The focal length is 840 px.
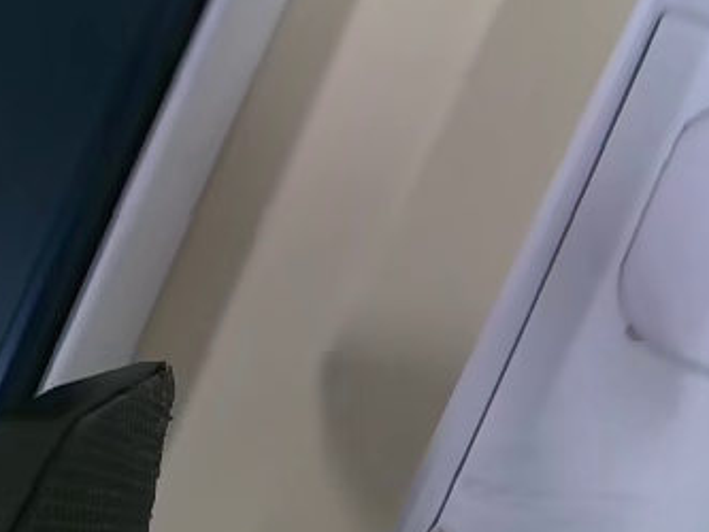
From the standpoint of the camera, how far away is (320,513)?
0.13 m

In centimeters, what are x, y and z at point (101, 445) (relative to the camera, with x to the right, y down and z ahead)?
(-2.4, 1.7, 7.9)

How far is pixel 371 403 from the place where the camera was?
0.417ft

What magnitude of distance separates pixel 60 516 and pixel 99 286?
60 mm

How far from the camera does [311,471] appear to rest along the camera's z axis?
127mm

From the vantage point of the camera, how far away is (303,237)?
132 mm

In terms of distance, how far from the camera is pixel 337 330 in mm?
130

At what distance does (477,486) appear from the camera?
12.2cm

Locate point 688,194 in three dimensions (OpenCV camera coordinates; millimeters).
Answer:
(50, -11, 123)

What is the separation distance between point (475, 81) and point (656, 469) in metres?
0.07

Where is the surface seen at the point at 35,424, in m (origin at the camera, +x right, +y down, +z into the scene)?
(-0.028, 0.014, 0.075)

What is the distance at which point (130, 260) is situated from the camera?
0.13 metres

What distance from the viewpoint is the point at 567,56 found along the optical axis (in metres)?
0.13

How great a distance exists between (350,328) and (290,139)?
0.104ft

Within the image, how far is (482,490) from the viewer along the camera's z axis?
12.1 centimetres

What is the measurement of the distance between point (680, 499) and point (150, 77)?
10.0cm

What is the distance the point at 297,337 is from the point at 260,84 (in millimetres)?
41

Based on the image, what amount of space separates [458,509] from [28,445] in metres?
0.07
